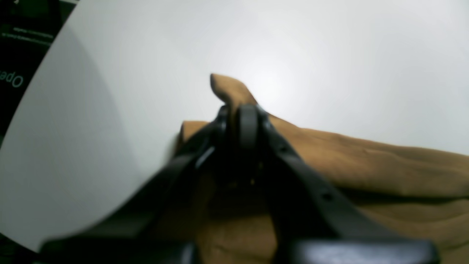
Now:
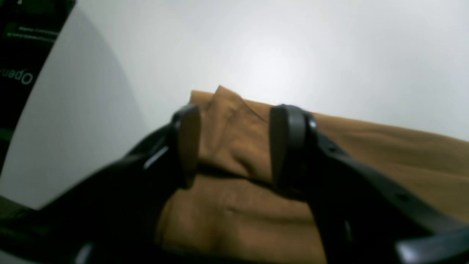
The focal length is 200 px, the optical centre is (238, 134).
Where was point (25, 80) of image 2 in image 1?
[15, 82]
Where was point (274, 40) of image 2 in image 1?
[270, 67]
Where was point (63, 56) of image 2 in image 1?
[49, 81]
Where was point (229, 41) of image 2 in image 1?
[224, 68]
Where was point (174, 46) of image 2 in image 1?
[167, 72]
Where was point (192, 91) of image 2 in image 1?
[184, 122]
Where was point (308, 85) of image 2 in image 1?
[302, 116]
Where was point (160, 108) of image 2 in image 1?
[149, 138]
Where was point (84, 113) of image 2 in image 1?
[69, 142]
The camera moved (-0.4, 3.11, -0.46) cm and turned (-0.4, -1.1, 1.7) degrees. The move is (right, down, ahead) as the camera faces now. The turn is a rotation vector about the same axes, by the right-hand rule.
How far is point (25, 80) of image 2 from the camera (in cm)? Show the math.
Match in image 1: (15, 82)
Lens distortion: too large to triangulate
Estimated depth ≈ 61.6 cm
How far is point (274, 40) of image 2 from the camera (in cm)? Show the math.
Match in image 1: (270, 67)
Lens distortion: small
Without the rotation = (270, 67) rotated by (0.4, 1.1, -1.7) degrees = (272, 64)
Parallax in y = 64 − 40 = 24 px
Pixels from centre = 64 − 134 = -70 px
Depth = (focal length × move down − pixels from centre × move ahead) / parallax = (200 × 3.11 − (-70) × (-0.46)) / 24 = (622 − 32.2) / 24 = 589.8 / 24 = 24.6 cm
